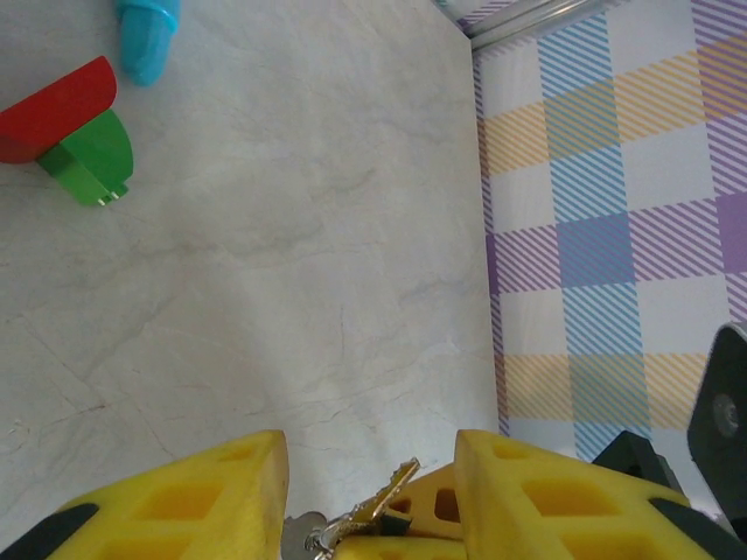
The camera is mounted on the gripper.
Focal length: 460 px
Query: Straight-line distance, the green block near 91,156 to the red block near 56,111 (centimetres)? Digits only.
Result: 2.2
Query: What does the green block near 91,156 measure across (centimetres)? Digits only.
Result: 3.9
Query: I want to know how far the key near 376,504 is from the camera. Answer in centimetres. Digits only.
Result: 12.3
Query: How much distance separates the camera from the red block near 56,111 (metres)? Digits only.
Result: 0.198
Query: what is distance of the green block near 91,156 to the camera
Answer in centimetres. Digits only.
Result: 20.8
